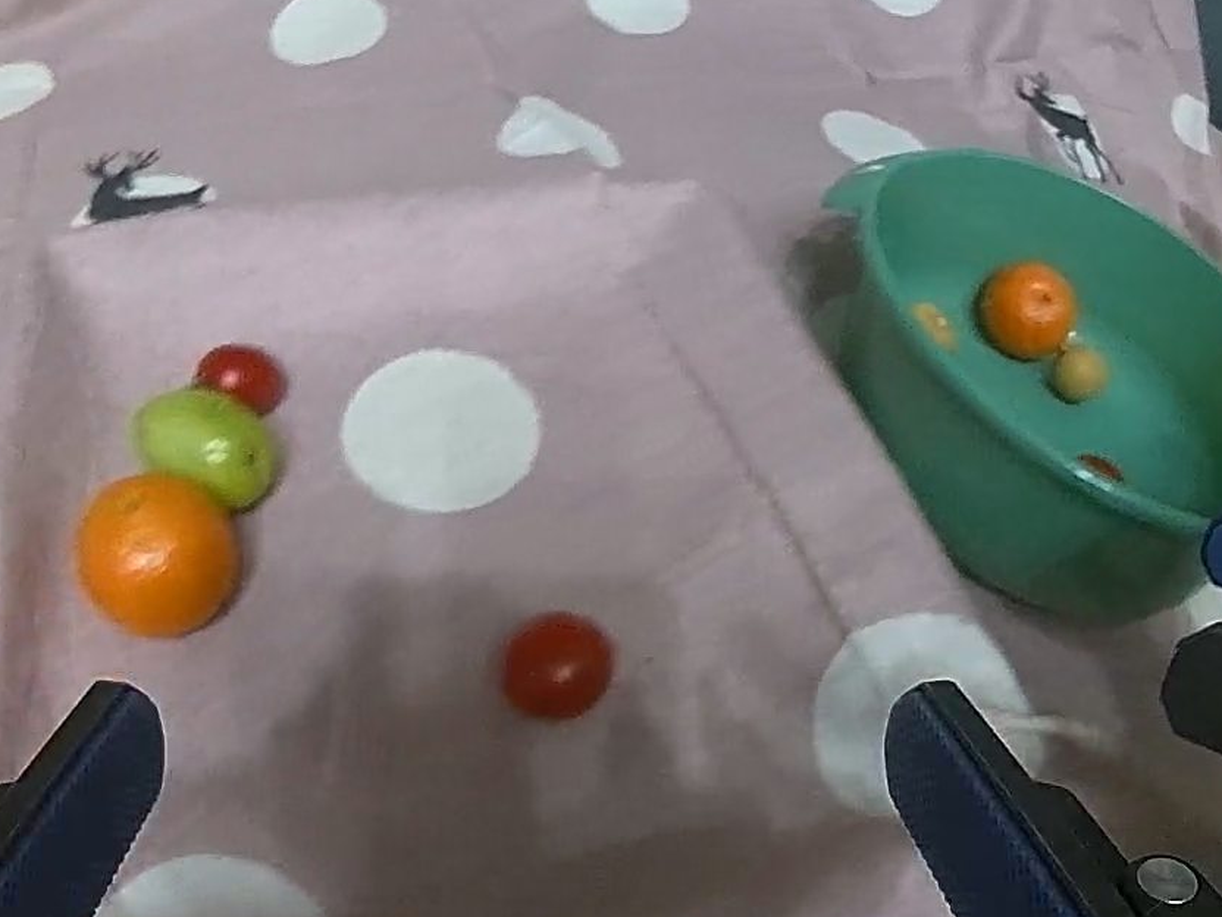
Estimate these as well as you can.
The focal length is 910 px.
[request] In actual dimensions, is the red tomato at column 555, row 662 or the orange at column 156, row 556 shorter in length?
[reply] The red tomato
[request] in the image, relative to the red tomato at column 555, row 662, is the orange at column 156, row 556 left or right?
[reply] Left
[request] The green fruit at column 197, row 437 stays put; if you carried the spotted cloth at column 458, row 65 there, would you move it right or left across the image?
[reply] Left
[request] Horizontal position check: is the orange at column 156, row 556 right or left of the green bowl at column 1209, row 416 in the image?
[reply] Left
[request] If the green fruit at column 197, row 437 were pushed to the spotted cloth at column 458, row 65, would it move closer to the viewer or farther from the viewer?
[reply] Farther
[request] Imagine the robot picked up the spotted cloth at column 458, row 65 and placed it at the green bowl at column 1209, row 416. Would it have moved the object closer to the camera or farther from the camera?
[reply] Closer
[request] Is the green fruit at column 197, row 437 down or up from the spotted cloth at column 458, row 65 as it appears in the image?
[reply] Down
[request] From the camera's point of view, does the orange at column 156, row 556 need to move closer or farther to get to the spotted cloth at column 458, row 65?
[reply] Farther
